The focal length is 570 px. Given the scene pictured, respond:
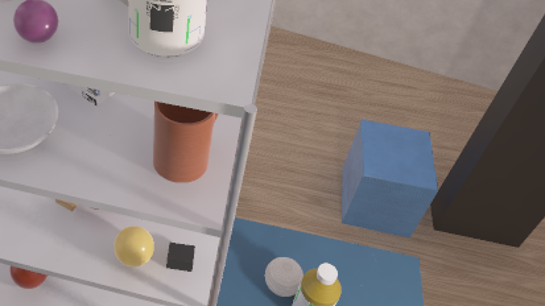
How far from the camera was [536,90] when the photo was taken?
1829 millimetres

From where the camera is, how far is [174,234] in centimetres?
85.4

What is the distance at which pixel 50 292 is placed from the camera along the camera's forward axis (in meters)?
0.953

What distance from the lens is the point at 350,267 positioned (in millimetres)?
1126

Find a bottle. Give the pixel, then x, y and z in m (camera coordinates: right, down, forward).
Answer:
[316,297], at (0.062, 0.226, 0.953)

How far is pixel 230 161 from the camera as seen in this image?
28.08 inches

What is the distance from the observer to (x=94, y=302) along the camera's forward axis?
0.959 m

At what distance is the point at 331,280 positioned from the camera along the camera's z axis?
3.068 feet

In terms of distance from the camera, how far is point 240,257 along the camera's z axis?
109.2cm

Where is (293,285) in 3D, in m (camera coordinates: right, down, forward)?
(0.030, 0.224, 1.017)

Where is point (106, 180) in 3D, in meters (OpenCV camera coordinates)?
(-0.198, 0.034, 0.659)

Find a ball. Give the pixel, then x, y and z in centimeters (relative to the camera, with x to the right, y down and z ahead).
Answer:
[284,276], at (1.5, 20.9, 101.3)
